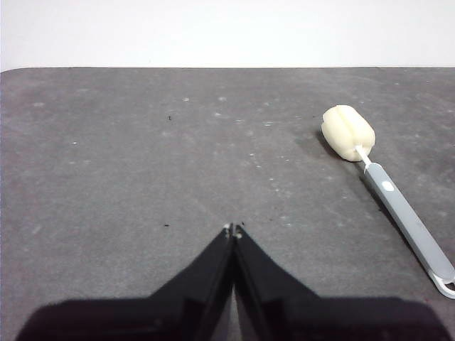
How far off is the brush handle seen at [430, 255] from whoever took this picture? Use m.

It's roughly 0.271 m from the lens.

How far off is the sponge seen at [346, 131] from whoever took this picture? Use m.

It's roughly 0.405 m from the lens.

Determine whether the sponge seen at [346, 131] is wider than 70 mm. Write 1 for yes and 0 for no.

0

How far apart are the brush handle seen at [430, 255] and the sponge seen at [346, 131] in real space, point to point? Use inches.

Around 7.1 in, point to point.

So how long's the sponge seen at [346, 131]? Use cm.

Best guess, 8.1 cm.

